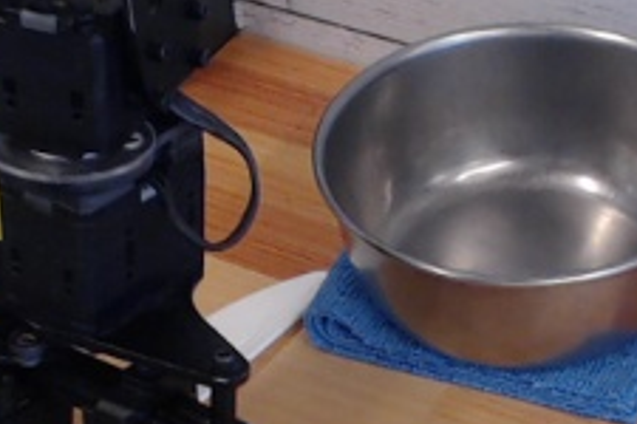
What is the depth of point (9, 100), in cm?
38.9
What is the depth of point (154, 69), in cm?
38.9
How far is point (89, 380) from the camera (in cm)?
43.3
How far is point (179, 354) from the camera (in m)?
0.414
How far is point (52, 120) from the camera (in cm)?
38.8
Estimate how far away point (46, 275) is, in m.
0.412
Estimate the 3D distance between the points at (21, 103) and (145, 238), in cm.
4.9
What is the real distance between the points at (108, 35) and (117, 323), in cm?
7.5
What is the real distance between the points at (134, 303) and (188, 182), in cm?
3.3
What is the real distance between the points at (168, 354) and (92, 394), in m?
0.032
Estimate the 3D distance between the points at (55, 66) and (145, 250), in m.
0.058
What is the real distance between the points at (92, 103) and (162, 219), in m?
0.047
